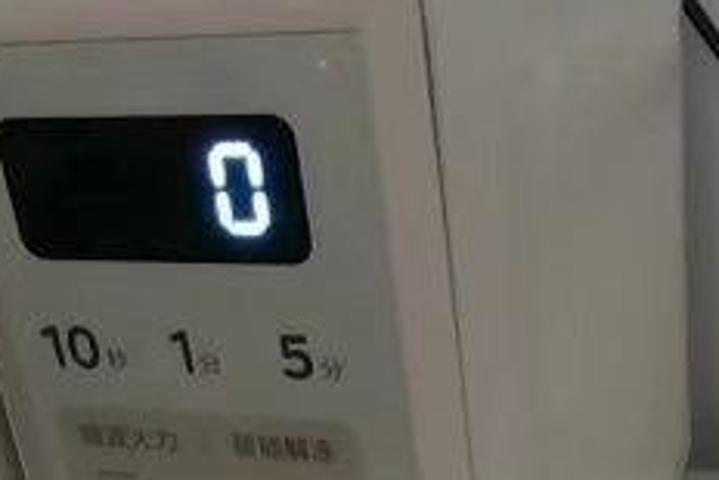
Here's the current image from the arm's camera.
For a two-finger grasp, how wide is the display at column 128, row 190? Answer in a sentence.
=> I'd put it at 2.3 cm.
